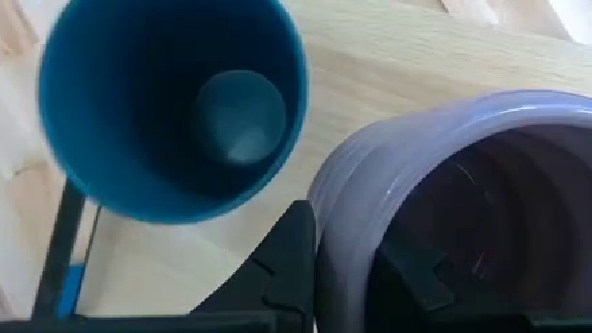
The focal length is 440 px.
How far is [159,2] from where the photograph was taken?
14.9cm

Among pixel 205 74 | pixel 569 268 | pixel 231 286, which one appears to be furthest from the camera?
pixel 205 74

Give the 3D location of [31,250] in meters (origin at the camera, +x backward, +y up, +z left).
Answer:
(-0.386, -0.073, 0.230)

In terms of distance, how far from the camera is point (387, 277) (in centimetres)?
7.7

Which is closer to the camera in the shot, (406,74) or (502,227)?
(502,227)

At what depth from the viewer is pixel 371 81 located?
0.737 feet

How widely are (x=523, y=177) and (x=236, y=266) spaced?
145 mm

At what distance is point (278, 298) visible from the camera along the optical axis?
0.062 meters

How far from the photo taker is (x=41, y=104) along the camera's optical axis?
12.4 centimetres

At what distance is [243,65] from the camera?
219mm

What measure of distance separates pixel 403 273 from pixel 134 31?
12.8 cm

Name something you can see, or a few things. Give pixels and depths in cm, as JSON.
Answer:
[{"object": "pale lavender mug", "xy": [534, 215], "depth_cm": 14.1}, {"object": "small dark blue cup", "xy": [170, 93], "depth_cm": 20.1}]

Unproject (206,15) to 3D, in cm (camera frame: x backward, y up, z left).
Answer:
(-16.5, 5.7, 3.4)

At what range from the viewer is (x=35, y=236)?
1.267 ft

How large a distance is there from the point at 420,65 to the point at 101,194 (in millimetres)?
166

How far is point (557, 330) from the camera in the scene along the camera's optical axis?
3.7cm

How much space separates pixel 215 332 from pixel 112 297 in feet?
0.728

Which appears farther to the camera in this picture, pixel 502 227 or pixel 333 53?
pixel 333 53
